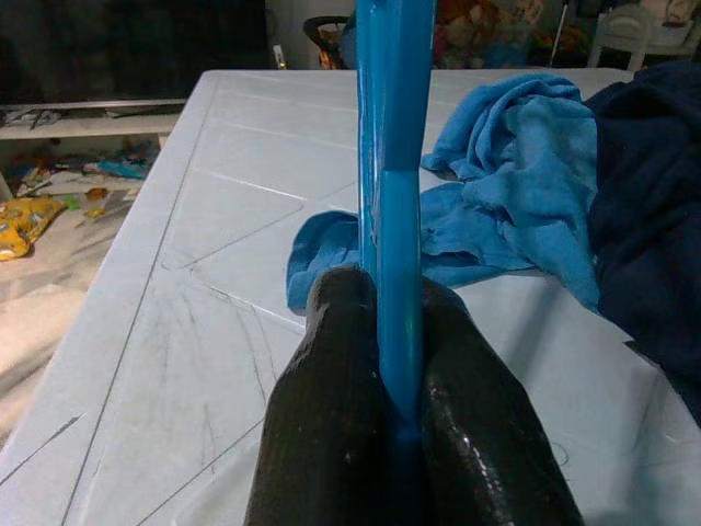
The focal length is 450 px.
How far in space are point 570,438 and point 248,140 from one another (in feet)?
1.277

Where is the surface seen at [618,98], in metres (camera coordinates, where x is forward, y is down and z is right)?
(0.248, -0.092, 0.149)

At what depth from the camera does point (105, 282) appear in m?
0.241

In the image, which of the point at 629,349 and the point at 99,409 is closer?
the point at 99,409

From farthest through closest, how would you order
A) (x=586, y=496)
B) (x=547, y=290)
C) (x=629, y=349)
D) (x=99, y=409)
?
(x=547, y=290), (x=629, y=349), (x=99, y=409), (x=586, y=496)

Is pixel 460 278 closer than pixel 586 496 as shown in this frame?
No

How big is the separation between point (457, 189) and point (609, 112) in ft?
0.339

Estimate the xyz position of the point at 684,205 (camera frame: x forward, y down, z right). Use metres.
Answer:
(0.200, -0.026, 0.150)

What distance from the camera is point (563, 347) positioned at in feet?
0.658

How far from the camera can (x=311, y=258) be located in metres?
0.249

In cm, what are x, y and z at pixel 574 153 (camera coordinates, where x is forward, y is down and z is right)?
(25.0, -6.1, 12.5)

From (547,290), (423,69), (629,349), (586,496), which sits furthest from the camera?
(547,290)

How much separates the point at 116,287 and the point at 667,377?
0.267 metres

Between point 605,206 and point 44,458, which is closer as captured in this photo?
point 44,458

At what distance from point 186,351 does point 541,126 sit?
23.4cm

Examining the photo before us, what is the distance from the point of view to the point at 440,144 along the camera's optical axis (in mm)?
350

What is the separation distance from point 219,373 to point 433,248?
13.1 cm

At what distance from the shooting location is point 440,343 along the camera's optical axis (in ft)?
0.223

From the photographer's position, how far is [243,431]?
16.4 centimetres

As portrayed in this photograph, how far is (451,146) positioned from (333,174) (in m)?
0.099

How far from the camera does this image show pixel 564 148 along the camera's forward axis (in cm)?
25.4

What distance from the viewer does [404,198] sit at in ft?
0.227

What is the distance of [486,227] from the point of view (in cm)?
25.9
